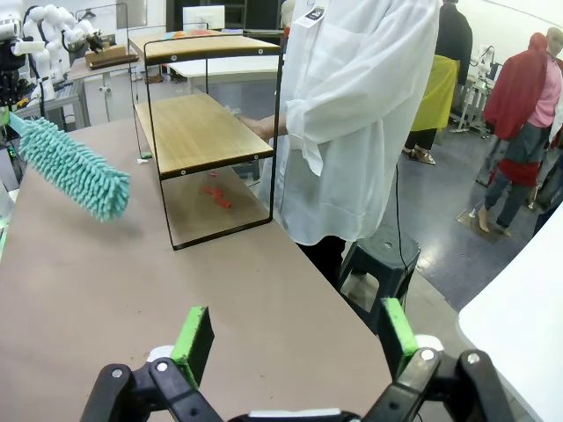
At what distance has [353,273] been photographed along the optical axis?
161.5cm

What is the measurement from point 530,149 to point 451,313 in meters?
1.25

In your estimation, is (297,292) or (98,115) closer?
(297,292)

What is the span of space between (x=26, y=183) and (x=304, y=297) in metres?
0.83

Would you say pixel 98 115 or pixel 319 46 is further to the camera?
pixel 98 115

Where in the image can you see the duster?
(75, 168)

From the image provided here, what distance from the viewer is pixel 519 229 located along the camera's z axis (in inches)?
84.77

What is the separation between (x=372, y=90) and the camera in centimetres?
48.8

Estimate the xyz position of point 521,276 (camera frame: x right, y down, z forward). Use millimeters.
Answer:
(539, 130, 562)

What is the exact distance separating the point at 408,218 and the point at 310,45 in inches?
70.43

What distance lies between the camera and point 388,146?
63.8cm

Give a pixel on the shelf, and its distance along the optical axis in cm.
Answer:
(198, 132), 60.0 cm

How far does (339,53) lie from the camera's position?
559mm

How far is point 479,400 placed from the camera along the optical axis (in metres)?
0.07

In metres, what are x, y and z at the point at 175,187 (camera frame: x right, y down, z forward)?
(-0.251, -0.073, 0.725)

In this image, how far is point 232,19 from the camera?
5903 millimetres

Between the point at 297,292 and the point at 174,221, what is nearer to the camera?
the point at 297,292

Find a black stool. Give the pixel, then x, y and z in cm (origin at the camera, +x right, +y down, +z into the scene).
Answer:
[378,265], at (39.2, 18.7, 123.2)

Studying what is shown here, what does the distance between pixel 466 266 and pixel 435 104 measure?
5.734 ft

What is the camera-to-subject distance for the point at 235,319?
0.46m
